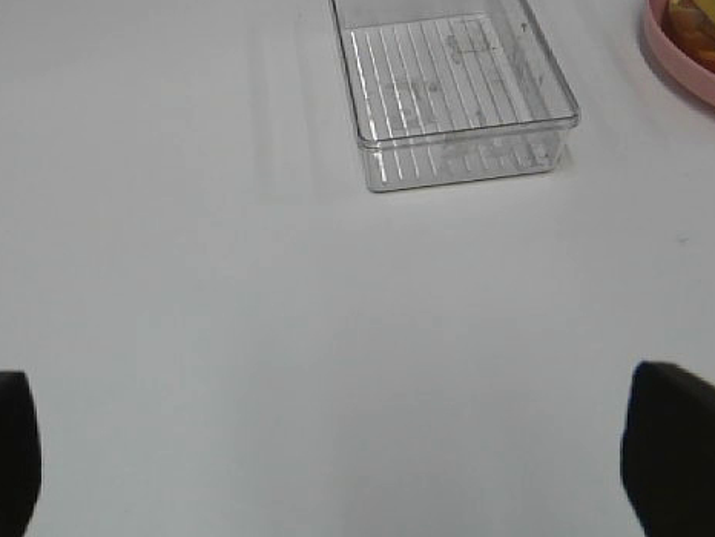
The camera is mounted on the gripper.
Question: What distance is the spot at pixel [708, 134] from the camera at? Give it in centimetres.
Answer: It's 50.4 cm away.

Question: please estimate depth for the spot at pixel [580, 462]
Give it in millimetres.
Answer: The camera is 373 mm from the spot at pixel [580, 462].

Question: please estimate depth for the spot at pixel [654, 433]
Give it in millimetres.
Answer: I'd say 115 mm.

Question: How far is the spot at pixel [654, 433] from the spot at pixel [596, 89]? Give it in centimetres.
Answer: Best guess: 46.2 cm.

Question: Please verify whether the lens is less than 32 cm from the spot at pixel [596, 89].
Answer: no

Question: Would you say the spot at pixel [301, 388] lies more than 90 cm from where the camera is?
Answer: no

